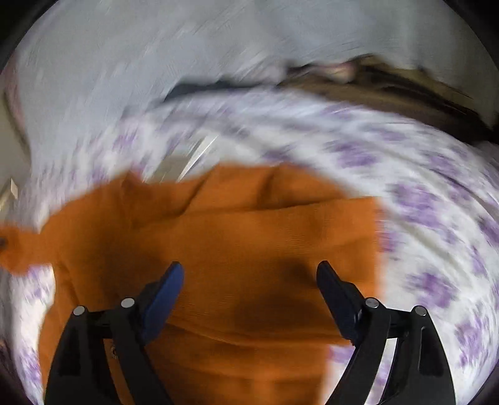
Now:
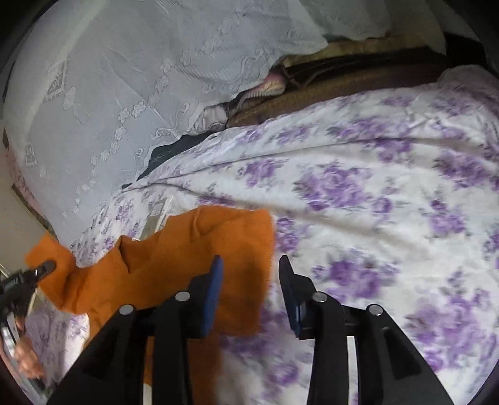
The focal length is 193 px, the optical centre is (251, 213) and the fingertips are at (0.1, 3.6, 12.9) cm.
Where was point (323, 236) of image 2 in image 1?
[414, 247]
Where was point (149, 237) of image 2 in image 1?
[167, 182]
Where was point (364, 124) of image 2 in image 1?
[444, 161]
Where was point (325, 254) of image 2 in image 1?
[416, 264]
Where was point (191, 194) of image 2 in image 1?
[250, 146]
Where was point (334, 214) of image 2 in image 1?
[421, 230]
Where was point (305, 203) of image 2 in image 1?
[400, 209]
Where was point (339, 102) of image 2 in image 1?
[419, 126]
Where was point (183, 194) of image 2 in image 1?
[235, 142]
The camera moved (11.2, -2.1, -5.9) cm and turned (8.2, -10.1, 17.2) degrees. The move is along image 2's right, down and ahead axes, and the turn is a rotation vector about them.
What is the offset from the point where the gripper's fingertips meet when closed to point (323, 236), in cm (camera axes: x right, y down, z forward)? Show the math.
Match in image 1: (414, 247)
Lens distortion: too large to triangulate
Depth: about 15.3 cm
Right of the camera: about 6.1 cm
Down from the camera: about 2.0 cm
Offset = (right, down, depth) - fingertips = (6.1, 2.0, 15.3) - (0.1, 3.6, 12.9) = (6.0, -1.6, 2.4) cm
Would closing now pinch that exact spot? no
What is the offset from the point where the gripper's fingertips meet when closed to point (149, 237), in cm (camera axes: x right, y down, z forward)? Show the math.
Match in image 1: (167, 182)
Lens distortion: too large to triangulate
Depth: about 26.8 cm
Right of the camera: about -15.9 cm
Down from the camera: about 3.9 cm
Offset = (right, down, depth) - fingertips = (-15.9, 3.9, 26.8) - (0.1, 3.6, 12.9) = (-16.0, 0.3, 13.9) cm
Would closing now pinch that exact spot? no
